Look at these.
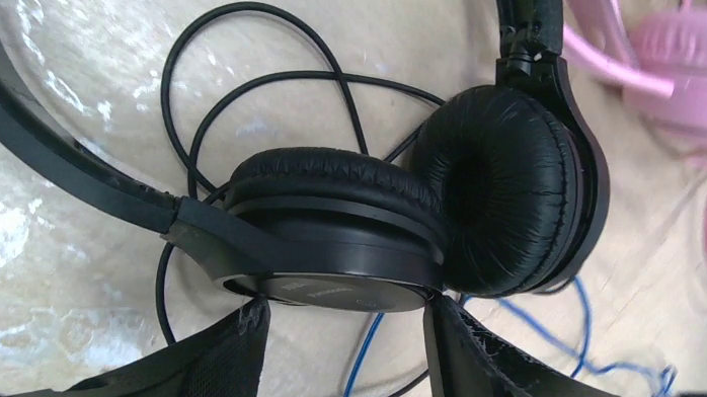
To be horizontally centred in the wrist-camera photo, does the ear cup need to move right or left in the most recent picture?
left
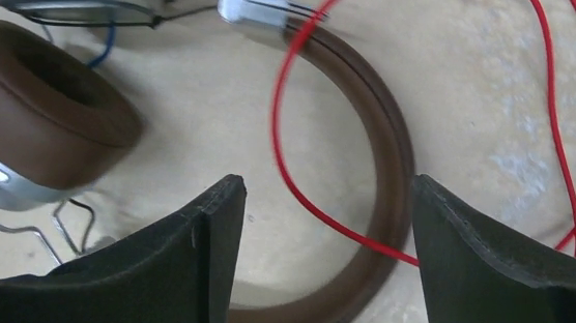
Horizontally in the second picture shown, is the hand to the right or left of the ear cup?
right
